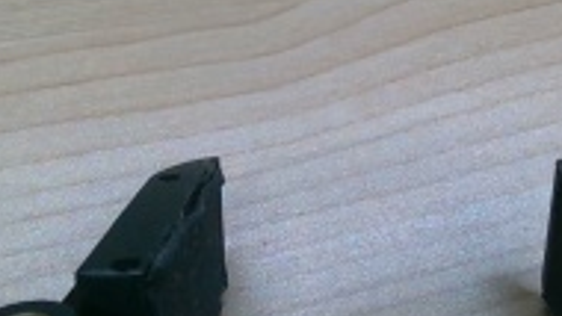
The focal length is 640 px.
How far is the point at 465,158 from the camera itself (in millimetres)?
123

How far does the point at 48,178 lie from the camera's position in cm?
12.2

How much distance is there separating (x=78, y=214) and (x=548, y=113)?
3.68 inches

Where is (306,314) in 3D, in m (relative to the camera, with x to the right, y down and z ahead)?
(0.004, 0.026, 0.108)

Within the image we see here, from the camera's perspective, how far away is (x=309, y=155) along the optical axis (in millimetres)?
124

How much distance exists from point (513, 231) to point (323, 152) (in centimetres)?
3.8

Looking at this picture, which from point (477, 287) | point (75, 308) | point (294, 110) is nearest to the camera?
point (75, 308)

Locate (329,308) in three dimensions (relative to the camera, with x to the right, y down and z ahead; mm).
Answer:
(8, 26, 108)

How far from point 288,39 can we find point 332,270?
0.175 feet

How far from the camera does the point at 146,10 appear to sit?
14.4 centimetres

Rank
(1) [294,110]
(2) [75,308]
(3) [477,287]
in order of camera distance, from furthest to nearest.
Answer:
(1) [294,110] → (3) [477,287] → (2) [75,308]

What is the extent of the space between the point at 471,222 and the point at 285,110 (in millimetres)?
42

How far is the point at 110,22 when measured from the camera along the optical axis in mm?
142

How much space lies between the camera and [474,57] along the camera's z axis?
13.6cm

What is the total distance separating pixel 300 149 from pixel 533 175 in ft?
0.149

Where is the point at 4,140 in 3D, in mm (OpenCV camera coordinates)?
(-53, -3, 127)

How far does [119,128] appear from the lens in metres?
0.128

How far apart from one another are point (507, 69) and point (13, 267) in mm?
103

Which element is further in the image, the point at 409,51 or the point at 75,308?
the point at 409,51

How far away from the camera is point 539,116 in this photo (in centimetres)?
12.7

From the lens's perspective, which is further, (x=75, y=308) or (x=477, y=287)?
(x=477, y=287)

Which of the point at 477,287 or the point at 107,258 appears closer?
the point at 107,258

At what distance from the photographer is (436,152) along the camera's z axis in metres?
0.123
